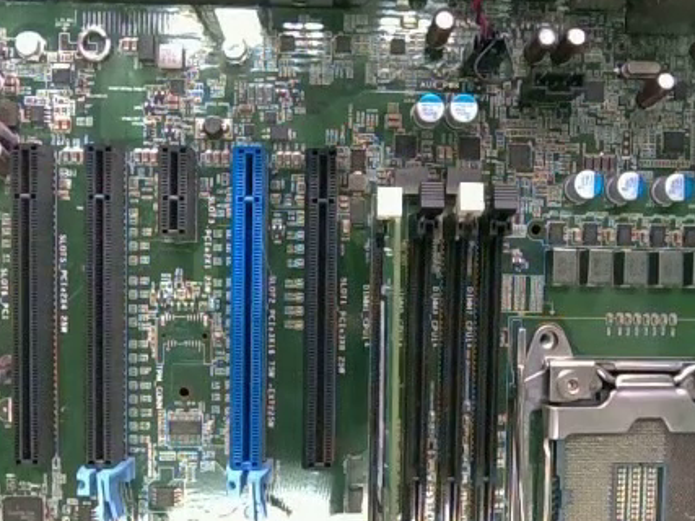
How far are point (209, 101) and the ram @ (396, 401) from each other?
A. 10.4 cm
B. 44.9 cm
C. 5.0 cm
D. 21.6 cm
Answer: A
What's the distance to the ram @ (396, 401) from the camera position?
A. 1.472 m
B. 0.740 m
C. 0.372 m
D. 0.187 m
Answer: D
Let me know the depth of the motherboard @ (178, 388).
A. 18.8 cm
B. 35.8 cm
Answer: A
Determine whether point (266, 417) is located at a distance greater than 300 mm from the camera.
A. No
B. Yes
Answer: A
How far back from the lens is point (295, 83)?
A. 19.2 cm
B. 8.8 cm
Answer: A
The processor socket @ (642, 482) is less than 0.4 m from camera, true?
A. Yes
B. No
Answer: A
